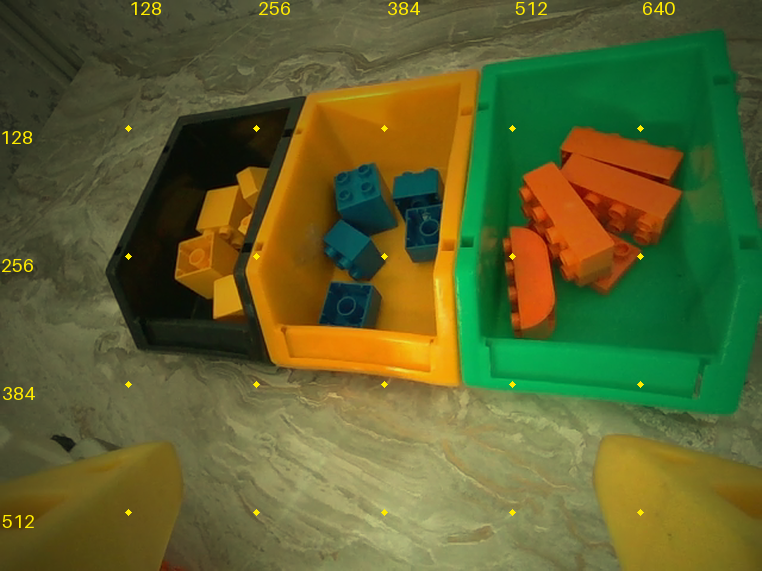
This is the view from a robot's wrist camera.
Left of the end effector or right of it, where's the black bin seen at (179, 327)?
left
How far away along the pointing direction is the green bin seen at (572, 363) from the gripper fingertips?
roughly 111 mm
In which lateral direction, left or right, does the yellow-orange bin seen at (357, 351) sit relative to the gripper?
left
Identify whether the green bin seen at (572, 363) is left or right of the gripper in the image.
right
